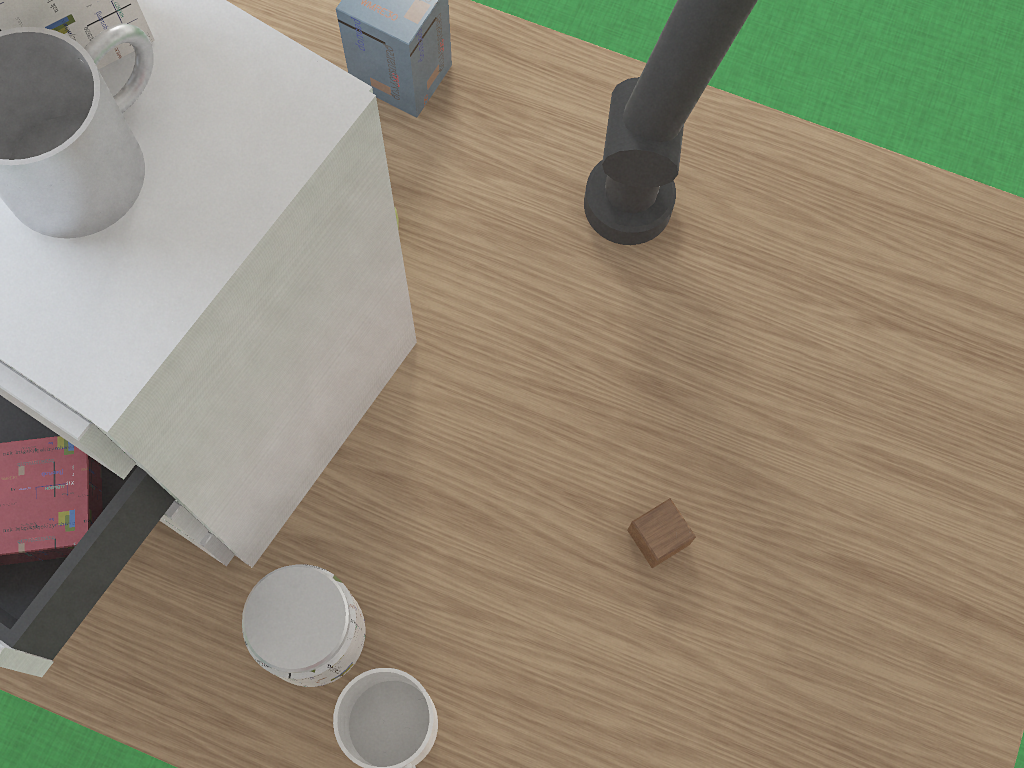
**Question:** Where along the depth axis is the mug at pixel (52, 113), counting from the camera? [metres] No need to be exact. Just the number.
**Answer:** 0.70

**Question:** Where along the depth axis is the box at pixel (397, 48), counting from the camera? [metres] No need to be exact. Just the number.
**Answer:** 1.08

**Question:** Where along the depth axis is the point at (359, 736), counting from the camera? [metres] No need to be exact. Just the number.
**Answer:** 1.00

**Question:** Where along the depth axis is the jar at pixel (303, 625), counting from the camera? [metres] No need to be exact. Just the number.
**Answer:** 0.93

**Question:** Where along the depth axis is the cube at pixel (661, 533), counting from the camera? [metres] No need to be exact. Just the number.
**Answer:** 1.02

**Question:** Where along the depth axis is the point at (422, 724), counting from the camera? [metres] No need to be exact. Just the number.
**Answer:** 1.00

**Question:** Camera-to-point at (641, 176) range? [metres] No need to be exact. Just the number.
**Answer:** 1.03

